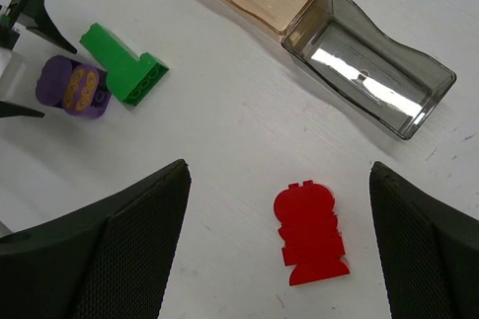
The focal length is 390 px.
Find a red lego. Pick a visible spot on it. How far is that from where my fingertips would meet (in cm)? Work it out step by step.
Where the fingertips would meet: at (278, 169), depth ≈ 14.9 cm
Red lego: at (304, 208), depth ≈ 40.1 cm
Forward = object depth − fingertip depth = 40.1 − 14.9 = 25.2 cm
Right of the fingertips ≈ 1.7 cm
Down from the fingertips ≈ 6.9 cm
Distance = √(forward² + right² + down²) = √(25.2² + 1.7² + 6.9²) = 26.2 cm
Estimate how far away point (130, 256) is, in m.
0.10
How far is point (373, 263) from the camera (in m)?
0.42
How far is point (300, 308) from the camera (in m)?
0.42
